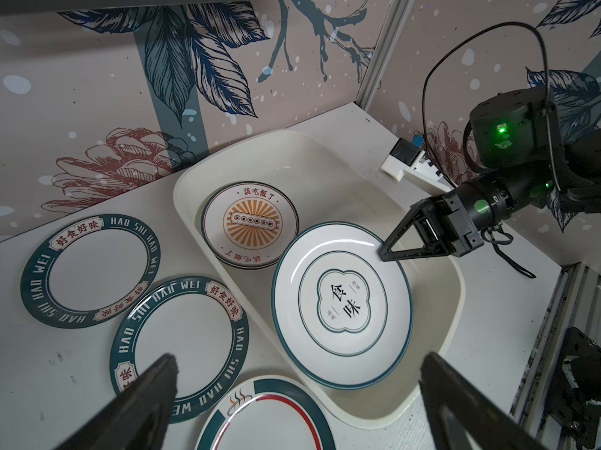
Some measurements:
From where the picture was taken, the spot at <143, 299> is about 38.1 centimetres away.
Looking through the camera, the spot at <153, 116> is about 45.3 centimetres away.
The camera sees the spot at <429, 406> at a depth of 9.2 centimetres.
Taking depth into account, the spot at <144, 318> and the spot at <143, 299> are 2.7 centimetres apart.
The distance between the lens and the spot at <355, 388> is 29.5 centimetres.
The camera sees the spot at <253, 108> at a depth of 59.9 centimetres.
